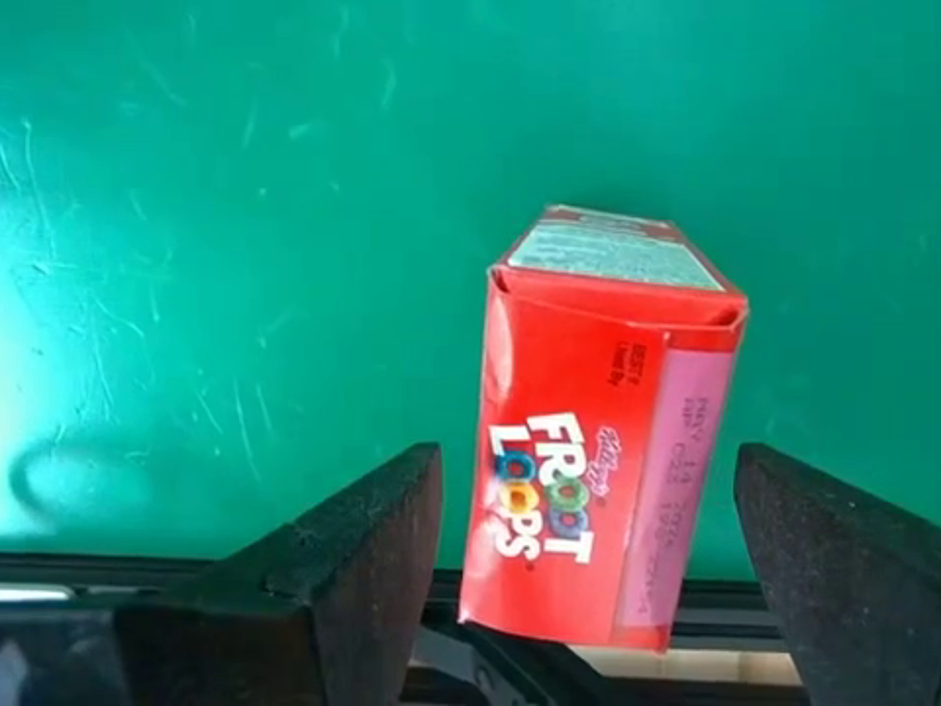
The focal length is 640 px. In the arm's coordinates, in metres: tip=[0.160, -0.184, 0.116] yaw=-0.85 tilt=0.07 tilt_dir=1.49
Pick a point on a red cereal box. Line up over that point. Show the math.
Red cereal box: at (616, 310)
Going straight down, the gripper lands at: (591, 469)
Offset right in the image: about 0.003 m
Offset up in the image: about 0.028 m
Image right, in the arm's axes = (cos(yaw), sin(yaw)) = (cos(-0.85), sin(-0.85)) = (0.660, -0.751)
Image up, in the arm's axes = (-sin(yaw), cos(yaw)) = (0.751, 0.660)
Move = offset right * image right + offset up * image up = 0.003 * (0.660, -0.751) + 0.028 * (0.751, 0.660) = (0.023, 0.016) m
New position = tip + move = (0.160, -0.184) + (0.023, 0.016) = (0.183, -0.168) m
Length of the move = sqrt(0.023^2 + 0.016^2) = 0.028 m
Lined up before moving (within 0.02 m)? 0.028 >= 0.02, so no
